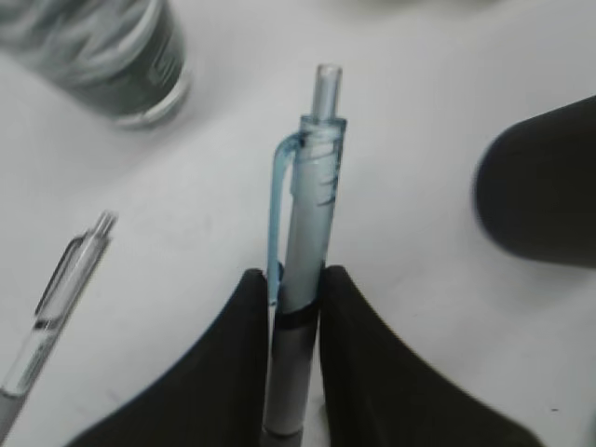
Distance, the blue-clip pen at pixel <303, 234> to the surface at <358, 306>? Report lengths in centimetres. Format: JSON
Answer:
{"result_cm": 2.3}
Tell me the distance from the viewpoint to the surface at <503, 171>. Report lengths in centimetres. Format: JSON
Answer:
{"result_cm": 22.1}
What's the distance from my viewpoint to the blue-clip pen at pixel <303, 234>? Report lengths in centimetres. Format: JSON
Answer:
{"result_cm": 11.1}
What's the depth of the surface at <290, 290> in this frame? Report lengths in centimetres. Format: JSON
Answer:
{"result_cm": 11.5}
